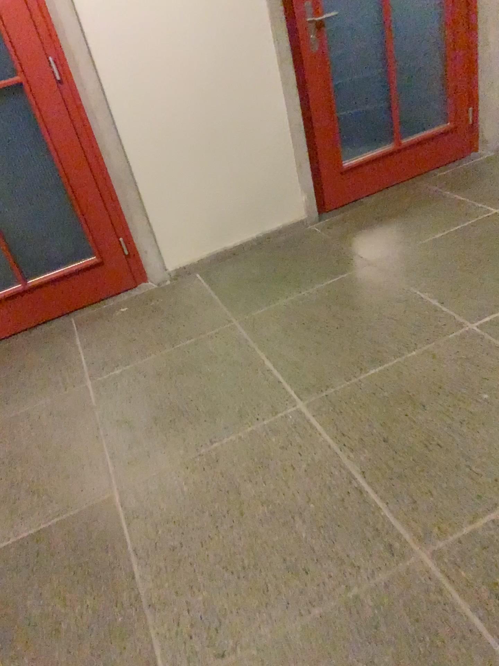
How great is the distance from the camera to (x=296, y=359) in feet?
7.16

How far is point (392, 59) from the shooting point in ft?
9.90

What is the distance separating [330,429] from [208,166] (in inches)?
63.5

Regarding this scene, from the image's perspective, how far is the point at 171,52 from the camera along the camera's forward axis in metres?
2.53

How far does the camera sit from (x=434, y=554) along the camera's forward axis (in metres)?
1.39

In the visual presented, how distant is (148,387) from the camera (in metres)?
2.25

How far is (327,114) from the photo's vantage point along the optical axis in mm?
3008

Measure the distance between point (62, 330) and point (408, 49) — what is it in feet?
7.87

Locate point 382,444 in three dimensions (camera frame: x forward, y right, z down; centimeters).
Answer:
(172, 42, 37)

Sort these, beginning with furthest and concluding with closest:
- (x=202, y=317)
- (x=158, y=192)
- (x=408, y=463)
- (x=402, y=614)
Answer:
1. (x=158, y=192)
2. (x=202, y=317)
3. (x=408, y=463)
4. (x=402, y=614)

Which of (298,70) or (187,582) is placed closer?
(187,582)

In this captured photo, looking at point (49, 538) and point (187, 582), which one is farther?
point (49, 538)

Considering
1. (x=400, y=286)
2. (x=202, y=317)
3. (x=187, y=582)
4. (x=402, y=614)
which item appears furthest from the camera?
(x=202, y=317)

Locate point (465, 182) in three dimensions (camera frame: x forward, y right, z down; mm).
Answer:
(3203, 1258, -832)

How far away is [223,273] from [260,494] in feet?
4.89

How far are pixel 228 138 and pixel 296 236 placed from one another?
641mm

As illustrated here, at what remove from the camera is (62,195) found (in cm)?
274

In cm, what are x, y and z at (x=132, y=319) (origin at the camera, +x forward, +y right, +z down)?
(274, -57, -3)

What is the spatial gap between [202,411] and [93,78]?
5.09 ft

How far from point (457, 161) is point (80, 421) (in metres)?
2.74

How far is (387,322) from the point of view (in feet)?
7.36

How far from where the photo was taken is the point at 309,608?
1.35 meters

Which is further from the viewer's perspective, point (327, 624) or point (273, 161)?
point (273, 161)
